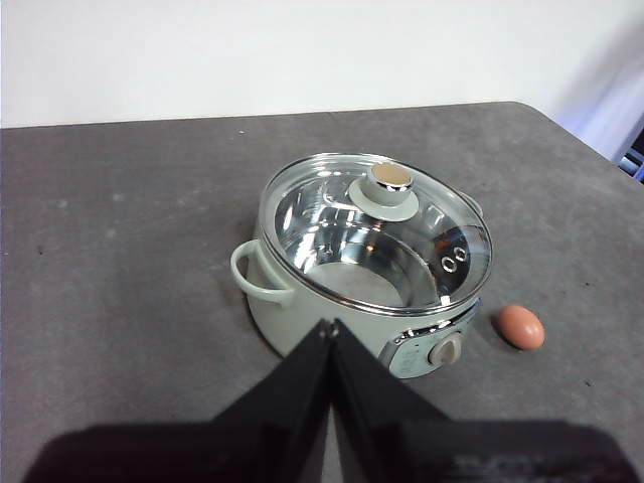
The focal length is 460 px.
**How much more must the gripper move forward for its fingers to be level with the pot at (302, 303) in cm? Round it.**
23

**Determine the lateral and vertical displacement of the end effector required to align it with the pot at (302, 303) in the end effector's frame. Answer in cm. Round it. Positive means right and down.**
(-2, 11)

